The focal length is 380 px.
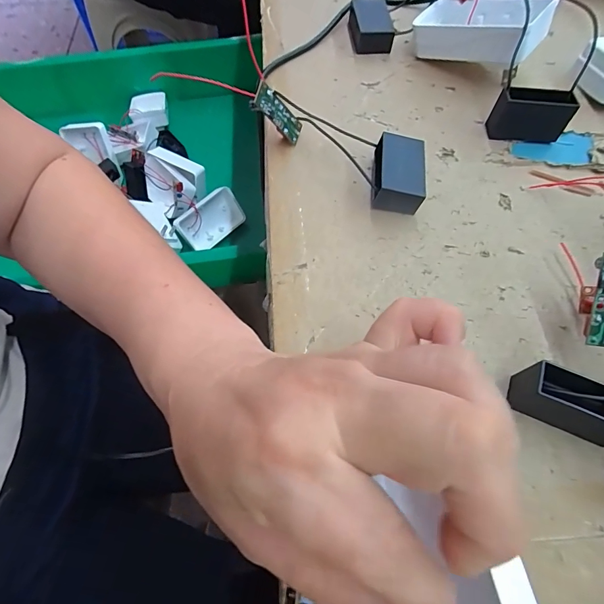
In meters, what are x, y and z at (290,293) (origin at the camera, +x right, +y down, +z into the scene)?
(-0.007, -0.005, 0.218)

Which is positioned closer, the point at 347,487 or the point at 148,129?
the point at 347,487

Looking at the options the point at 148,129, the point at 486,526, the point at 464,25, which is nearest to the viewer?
the point at 486,526

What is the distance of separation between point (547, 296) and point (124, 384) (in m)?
0.34

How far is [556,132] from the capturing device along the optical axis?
26.9 cm

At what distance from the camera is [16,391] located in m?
0.27

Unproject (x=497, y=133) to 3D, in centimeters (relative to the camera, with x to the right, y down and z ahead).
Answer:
(14.2, -12.2, 27.6)

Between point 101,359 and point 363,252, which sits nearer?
point 363,252

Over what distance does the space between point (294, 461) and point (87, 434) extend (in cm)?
28.9

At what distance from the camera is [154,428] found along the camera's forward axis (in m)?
0.34

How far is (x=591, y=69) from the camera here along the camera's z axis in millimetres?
276

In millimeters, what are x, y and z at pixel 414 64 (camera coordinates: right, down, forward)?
(93, -197, 316)

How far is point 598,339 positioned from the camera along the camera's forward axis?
0.18 metres

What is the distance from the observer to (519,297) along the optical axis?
0.22 metres

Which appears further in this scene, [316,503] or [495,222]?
[495,222]

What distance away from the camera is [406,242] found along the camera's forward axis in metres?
0.23

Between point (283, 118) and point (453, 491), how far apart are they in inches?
9.37

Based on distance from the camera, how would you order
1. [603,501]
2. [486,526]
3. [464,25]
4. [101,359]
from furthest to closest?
[101,359], [464,25], [603,501], [486,526]

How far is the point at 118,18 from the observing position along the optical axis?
0.97 m

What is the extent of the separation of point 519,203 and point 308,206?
14.0 centimetres

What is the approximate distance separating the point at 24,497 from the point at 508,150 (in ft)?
1.45

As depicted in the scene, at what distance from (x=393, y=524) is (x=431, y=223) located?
0.617 feet

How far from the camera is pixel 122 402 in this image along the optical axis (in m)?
0.34
